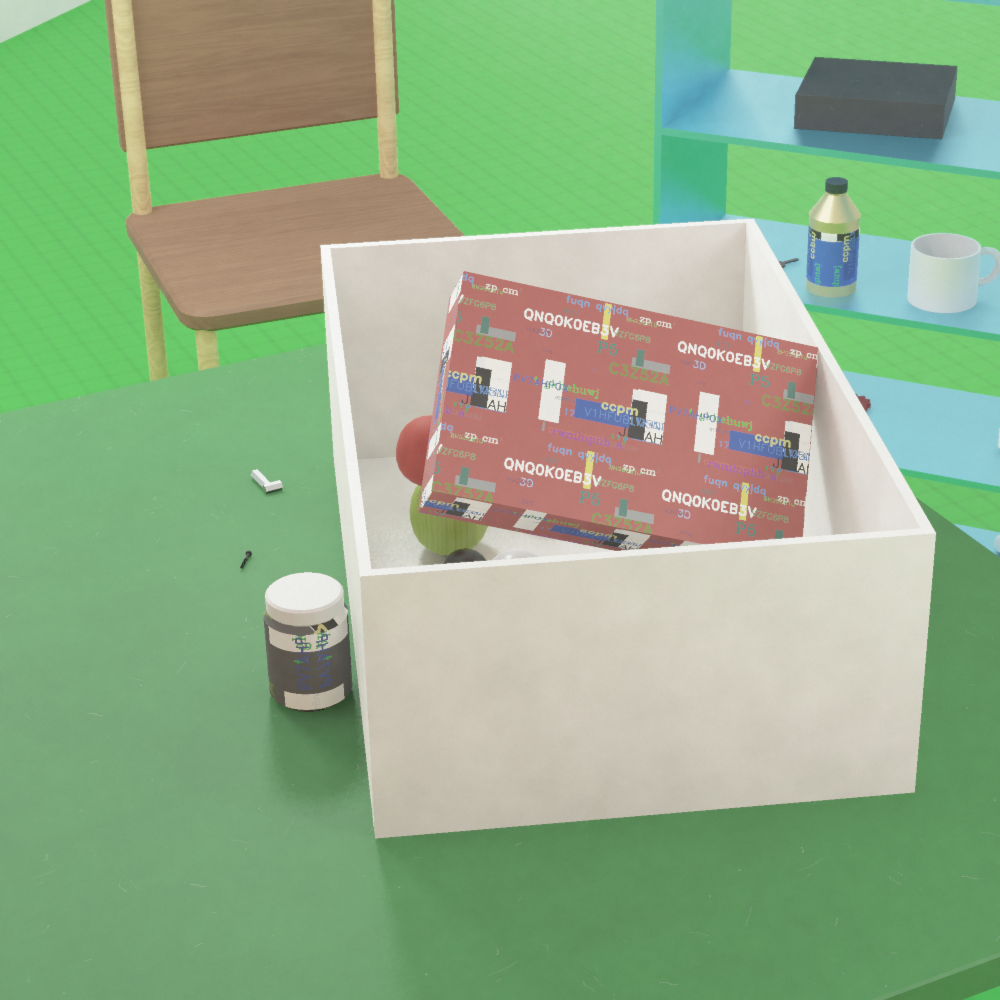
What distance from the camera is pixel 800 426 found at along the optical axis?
1.819 meters

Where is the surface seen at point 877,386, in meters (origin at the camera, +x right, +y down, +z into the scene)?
(0.548, -0.165, 3.294)

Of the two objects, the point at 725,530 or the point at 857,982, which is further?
the point at 725,530

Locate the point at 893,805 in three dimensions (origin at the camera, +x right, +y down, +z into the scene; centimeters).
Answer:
(28.9, 22.4, 166.6)

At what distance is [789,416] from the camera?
181.9 cm

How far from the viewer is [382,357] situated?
6.935 ft

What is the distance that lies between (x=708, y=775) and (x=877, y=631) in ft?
0.536

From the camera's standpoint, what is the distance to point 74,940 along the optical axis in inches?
61.00

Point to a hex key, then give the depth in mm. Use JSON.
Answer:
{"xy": [266, 483], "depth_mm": 2111}

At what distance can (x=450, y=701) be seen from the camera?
1595 millimetres

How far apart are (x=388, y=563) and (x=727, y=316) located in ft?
1.357

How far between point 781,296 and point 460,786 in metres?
0.578

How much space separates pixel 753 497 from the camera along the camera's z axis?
5.872ft

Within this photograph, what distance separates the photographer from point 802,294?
3048 mm

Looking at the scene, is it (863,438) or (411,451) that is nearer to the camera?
(863,438)

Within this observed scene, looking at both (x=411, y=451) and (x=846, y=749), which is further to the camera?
(x=411, y=451)

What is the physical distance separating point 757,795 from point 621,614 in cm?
19.3

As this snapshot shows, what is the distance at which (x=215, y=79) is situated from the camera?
327.9 cm
